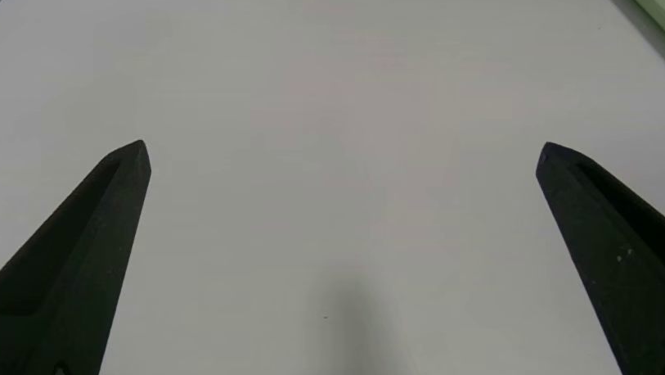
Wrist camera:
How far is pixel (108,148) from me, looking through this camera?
Roughly 0.254 metres from the viewpoint.
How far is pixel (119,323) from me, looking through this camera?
Roughly 0.190 metres from the viewpoint.
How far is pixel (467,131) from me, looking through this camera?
Roughly 0.263 metres from the viewpoint.
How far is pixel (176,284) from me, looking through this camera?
Roughly 0.202 metres from the viewpoint.
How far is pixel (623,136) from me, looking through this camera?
Roughly 0.261 metres from the viewpoint.
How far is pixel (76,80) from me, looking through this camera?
Roughly 0.293 metres from the viewpoint.
